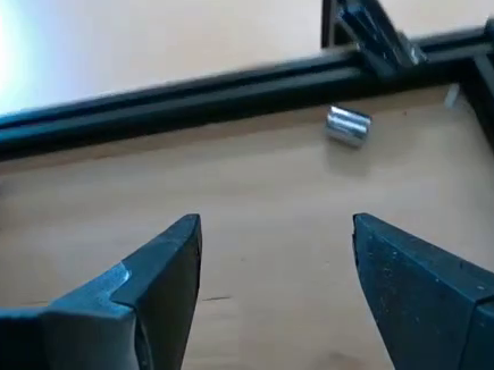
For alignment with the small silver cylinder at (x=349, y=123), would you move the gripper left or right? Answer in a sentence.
Horizontally, the small silver cylinder at (x=349, y=123) is offset from the gripper to the right.
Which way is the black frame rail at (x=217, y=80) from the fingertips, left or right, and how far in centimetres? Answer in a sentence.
Centering the tool tip on the black frame rail at (x=217, y=80) calls for a sideways translation of 2.6 cm to the left.
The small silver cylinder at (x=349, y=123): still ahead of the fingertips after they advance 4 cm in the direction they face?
Yes.
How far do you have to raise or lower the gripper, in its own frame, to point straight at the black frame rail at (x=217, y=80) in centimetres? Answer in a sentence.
In gripper coordinates, the vertical delta from the gripper's pointing axis to the black frame rail at (x=217, y=80) is 2.8 cm up.
